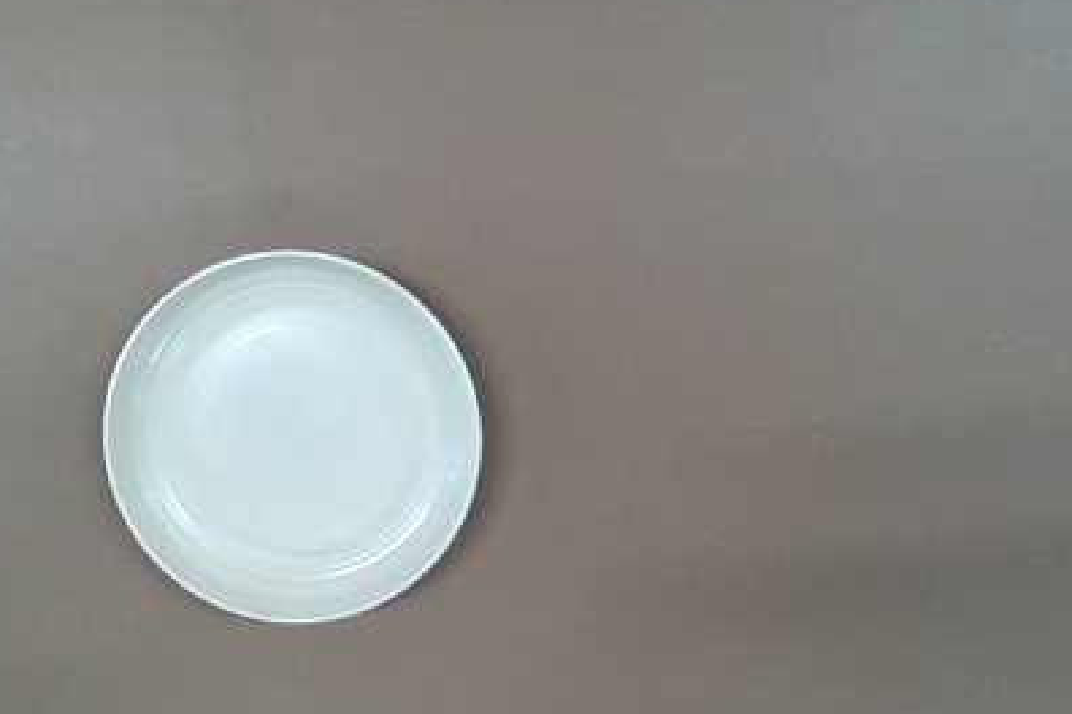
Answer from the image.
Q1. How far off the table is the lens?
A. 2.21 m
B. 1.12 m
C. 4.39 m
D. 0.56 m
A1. D

